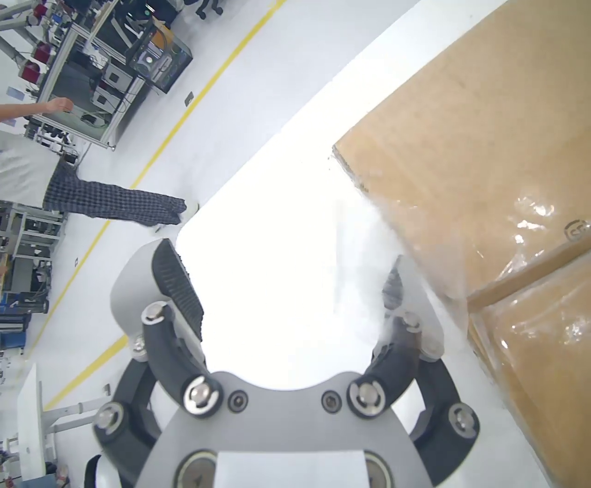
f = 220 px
(1) Need depth of the spot at column 80, row 154 from the camera. I need it in m. Number only.
Solution: 3.77
(2) Need depth of the spot at column 224, row 36 from the camera. I need it in m. Number only.
Solution: 1.83
(3) Need depth of the spot at column 454, row 53 from the camera. I need it in m. Number only.
Solution: 0.11
(4) Need depth of the spot at column 110, row 27 from the camera. I need it in m. Number only.
Solution: 1.84
(5) Need depth of the spot at column 485, row 293 from the camera. I need it in m. Number only.
Solution: 0.08
(6) Need depth of the spot at column 146, row 370 from the camera. I need it in m. Number only.
Solution: 0.08
(7) Tell me the distance between the spot at column 110, row 27 and the spot at column 485, row 293. I need it in m. Number only.
Solution: 3.25
(8) Compute the depth of the spot at column 68, row 154 in camera coordinates. I need it in m. Number only.
Solution: 3.73
